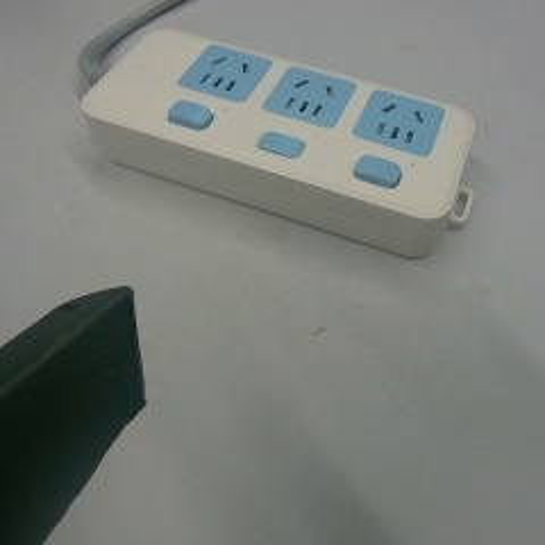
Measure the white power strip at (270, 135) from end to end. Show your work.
Physical span ≈ 17.4 cm
Opposite edges: (97, 85), (470, 193)
Span in pixels = √((470 − 97)² + (193 − 85)²) = 388 px
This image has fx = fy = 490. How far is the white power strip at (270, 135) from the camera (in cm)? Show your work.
Depth = focal length × physical span / span in pixels = 490 × 17.4 / 388 = 22.0 cm
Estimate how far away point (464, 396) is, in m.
0.179
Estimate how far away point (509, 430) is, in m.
0.174
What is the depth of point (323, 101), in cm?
21.8
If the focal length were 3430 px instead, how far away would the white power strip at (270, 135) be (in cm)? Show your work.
Depth = focal length × physical span / span in pixels = 3430 × 17.4 / 388 = 153.8 cm
